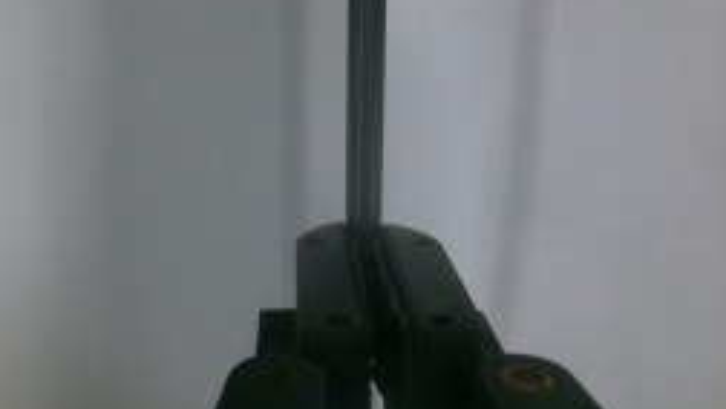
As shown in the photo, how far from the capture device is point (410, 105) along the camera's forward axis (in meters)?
0.16

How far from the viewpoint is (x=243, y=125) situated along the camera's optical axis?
0.16m

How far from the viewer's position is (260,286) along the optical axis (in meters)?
0.16

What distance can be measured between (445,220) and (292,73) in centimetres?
5.4

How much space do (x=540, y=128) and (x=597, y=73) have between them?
1.9cm

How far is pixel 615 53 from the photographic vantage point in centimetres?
16.2

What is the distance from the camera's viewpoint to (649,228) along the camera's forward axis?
0.538 ft

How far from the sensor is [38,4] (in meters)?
0.16

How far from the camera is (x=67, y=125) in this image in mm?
160

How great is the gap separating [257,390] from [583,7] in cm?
13.3

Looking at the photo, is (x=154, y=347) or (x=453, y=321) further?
(x=154, y=347)

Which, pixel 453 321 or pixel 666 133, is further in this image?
pixel 666 133

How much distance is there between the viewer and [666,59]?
0.16m

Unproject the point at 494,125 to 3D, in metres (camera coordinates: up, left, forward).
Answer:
(0.020, -0.032, 0.162)

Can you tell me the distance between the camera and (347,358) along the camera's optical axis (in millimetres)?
76

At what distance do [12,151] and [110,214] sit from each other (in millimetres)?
31

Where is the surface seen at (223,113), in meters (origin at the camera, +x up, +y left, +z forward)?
(0.023, 0.036, 0.160)

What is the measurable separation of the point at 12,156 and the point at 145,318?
56 mm

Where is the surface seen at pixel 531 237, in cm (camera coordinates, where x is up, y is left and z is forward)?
(-0.9, -4.2, 16.4)

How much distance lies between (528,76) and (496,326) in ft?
0.21

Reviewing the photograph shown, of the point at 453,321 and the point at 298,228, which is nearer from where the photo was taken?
the point at 453,321
